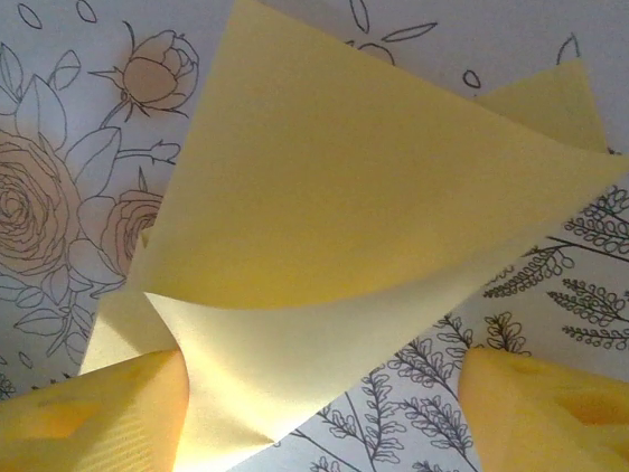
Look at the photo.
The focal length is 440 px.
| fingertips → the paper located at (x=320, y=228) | 3.1 cm |
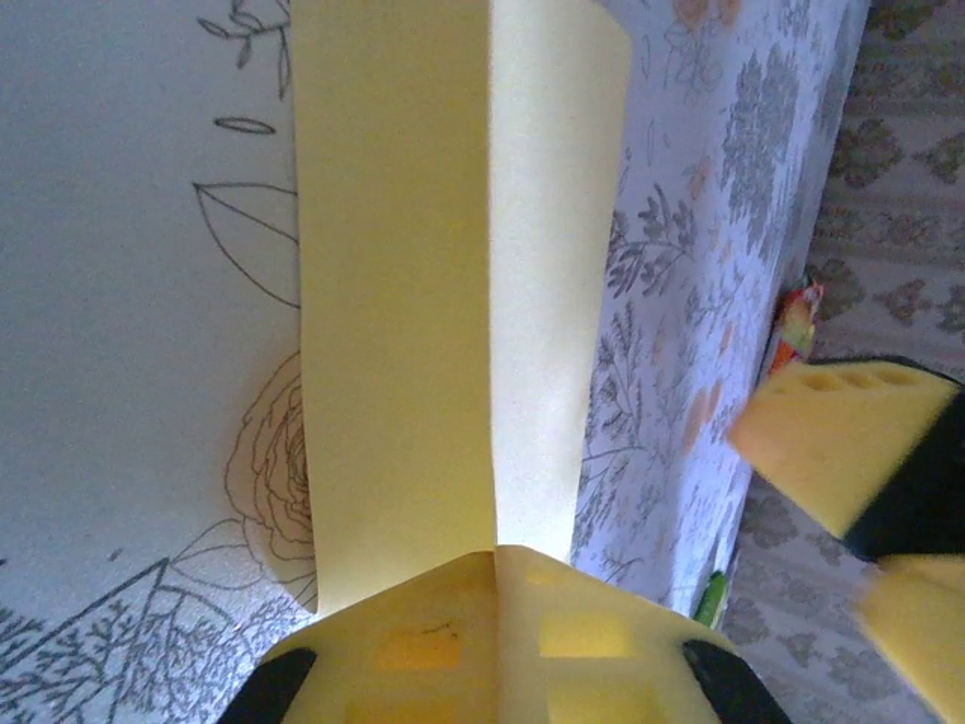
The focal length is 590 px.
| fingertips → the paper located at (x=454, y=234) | 5.4 cm |
